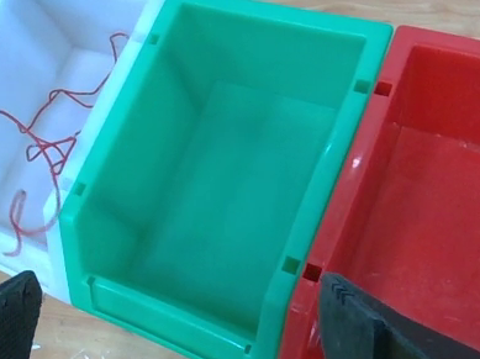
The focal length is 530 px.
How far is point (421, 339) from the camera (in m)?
0.096
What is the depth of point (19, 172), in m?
0.375
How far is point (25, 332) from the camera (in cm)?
13.6
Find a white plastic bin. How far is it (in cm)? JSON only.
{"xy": [37, 48], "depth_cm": 36.6}
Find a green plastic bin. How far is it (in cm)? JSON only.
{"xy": [207, 178], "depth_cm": 33.3}
